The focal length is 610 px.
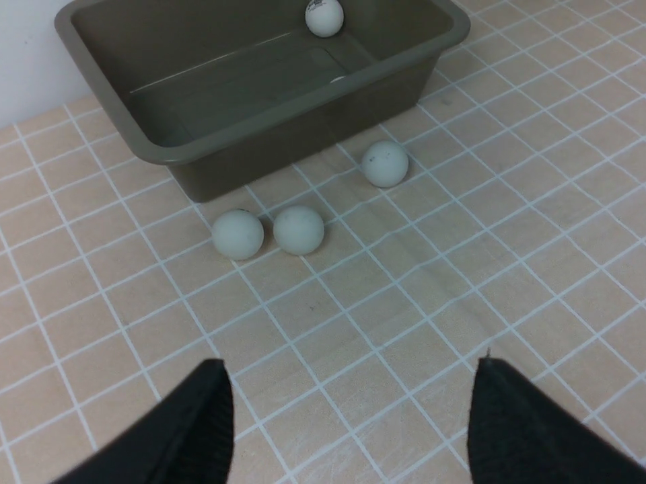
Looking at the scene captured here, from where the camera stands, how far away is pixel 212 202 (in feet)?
1.72

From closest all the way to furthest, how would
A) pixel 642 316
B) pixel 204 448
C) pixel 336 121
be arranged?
pixel 204 448 → pixel 642 316 → pixel 336 121

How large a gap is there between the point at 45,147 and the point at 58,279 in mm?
152

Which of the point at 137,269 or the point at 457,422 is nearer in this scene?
the point at 457,422

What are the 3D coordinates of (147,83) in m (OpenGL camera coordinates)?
(-0.173, 0.157, -0.608)

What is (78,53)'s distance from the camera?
49.9cm

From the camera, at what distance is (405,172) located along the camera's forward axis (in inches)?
20.23

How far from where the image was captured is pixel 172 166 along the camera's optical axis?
0.43 m

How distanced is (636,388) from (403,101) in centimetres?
31.0

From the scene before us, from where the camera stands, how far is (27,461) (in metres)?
0.39

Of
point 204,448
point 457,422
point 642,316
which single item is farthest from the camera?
point 642,316

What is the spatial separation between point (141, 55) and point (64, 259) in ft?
0.72

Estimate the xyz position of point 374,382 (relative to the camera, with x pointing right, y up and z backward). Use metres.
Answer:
(0.036, -0.098, -0.421)

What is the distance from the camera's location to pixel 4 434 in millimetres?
405

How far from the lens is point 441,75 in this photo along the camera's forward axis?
620 mm

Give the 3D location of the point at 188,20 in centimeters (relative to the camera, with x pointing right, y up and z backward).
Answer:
(-12.9, 21.3, -59.2)

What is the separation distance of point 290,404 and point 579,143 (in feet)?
1.18

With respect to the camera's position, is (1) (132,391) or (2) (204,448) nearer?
(2) (204,448)

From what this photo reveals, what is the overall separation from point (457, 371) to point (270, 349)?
0.13 meters

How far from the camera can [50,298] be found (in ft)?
1.53

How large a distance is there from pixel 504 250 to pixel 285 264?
0.18 metres

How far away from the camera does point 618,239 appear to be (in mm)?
492
